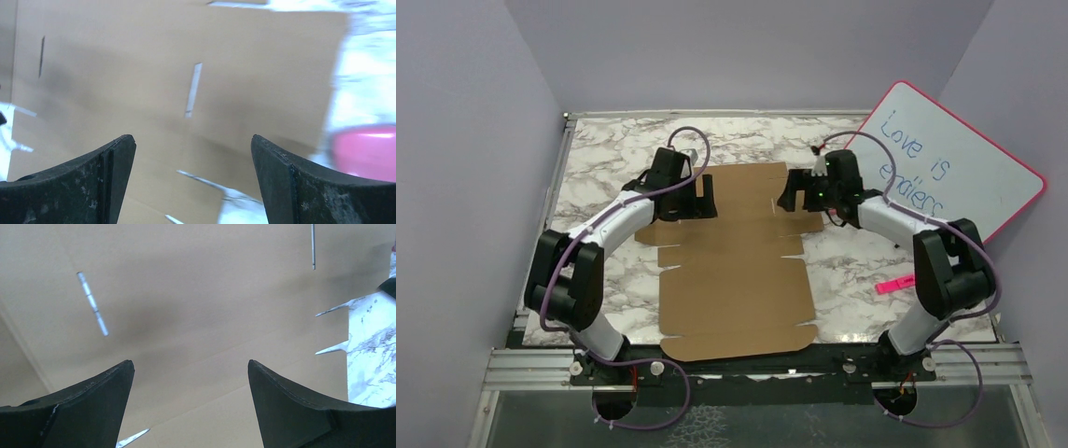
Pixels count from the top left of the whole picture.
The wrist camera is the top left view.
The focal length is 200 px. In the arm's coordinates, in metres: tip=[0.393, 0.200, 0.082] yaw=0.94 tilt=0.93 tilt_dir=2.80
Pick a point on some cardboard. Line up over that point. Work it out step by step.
Cardboard: pixel (154, 70)
Going straight down, the gripper lands at: (217, 131)
Gap right in the picture: about -0.074 m
Gap up in the picture: about 0.070 m
Picture right, in the arm's axes = (cos(yaw), sin(yaw)) = (cos(0.94), sin(0.94)) = (0.590, 0.808)
Picture up, in the arm's axes = (-sin(yaw), cos(yaw)) = (-0.808, 0.590)
Move = gap right * picture right + gap up * picture up = -0.074 * (0.590, 0.808) + 0.070 * (-0.808, 0.590) = (-0.100, -0.018) m
Target = tip + move = (0.393, 0.200) + (-0.100, -0.018) = (0.293, 0.182) m
Distance to move = sqrt((-0.100)^2 + (-0.018)^2) = 0.102 m
Lined up before moving (within 0.02 m)? 0.102 >= 0.02, so no
